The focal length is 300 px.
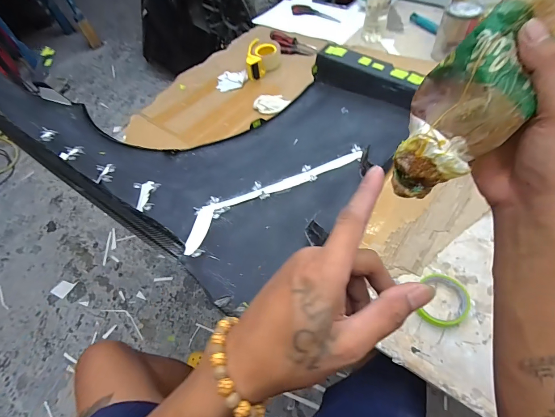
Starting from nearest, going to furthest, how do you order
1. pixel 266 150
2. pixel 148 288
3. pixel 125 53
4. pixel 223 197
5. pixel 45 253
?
pixel 223 197 < pixel 266 150 < pixel 148 288 < pixel 45 253 < pixel 125 53

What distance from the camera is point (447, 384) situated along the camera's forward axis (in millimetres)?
464

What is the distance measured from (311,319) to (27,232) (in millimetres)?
1718

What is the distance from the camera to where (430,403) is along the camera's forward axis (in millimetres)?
892

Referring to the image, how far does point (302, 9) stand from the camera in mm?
1208

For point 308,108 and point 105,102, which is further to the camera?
point 105,102

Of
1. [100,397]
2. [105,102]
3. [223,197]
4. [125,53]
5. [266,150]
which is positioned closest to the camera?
[100,397]

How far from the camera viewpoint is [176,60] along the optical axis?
6.635 ft

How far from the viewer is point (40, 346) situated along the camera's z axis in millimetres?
1106

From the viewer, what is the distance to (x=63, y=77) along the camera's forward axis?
2104 mm

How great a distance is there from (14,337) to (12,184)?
2.813ft

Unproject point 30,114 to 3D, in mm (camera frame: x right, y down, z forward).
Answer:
(-714, -271, 874)

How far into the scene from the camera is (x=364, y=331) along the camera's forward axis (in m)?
0.184

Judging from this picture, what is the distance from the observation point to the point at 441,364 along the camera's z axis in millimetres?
479

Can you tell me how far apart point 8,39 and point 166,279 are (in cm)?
216.4

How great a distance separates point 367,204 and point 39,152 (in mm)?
735

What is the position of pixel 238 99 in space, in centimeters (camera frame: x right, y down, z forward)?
(-11.8, -32.8, 91.7)

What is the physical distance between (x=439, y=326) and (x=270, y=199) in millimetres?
397

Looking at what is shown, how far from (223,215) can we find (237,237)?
0.069 m

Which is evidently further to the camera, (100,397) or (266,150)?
(266,150)

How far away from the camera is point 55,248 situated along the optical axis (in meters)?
1.343

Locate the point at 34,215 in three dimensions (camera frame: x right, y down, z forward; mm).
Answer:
(-1174, 33, 1464)
